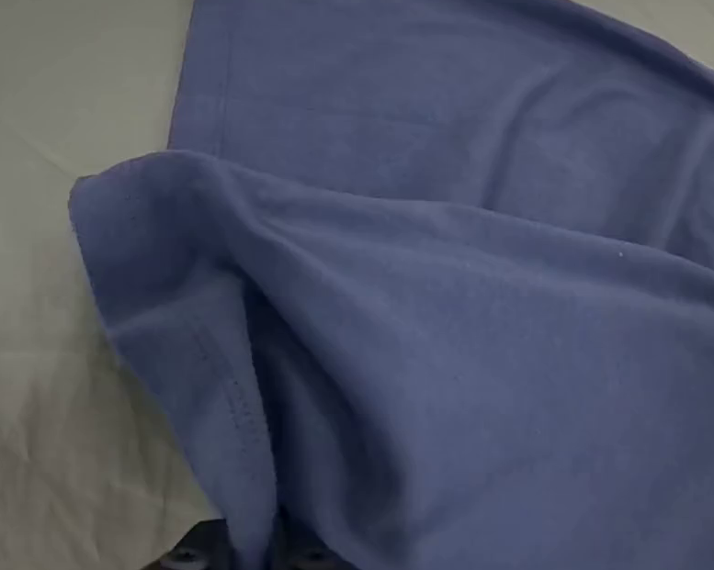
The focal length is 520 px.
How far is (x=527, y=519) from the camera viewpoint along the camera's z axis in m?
0.154

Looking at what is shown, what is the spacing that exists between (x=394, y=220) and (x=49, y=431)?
124 mm

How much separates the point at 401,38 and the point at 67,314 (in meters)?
0.211

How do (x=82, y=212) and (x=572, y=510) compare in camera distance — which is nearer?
(x=82, y=212)

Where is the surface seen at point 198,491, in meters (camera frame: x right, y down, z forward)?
(-0.039, 0.052, 0.120)

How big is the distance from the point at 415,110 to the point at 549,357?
12.0cm

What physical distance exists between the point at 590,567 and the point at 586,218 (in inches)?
5.70

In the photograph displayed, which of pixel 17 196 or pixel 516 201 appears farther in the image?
pixel 516 201

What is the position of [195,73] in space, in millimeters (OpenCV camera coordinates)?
(-64, -88, 197)

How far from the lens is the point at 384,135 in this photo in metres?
0.213

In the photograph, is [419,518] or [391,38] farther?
[391,38]

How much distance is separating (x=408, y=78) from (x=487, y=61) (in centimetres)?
6.0

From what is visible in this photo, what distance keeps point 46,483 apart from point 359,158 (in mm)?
158

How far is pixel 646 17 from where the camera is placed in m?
0.422

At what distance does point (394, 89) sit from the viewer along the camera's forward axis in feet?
0.753

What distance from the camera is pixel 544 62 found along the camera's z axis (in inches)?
11.16

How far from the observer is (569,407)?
17.7 centimetres

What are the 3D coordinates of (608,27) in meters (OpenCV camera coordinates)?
(0.180, -0.174, 0.312)

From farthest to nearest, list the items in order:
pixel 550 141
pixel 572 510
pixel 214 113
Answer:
pixel 550 141, pixel 214 113, pixel 572 510

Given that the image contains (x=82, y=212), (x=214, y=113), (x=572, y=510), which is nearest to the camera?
(x=82, y=212)

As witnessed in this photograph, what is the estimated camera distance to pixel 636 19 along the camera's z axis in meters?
0.405

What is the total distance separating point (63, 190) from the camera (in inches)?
5.96

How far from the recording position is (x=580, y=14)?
12.11 inches
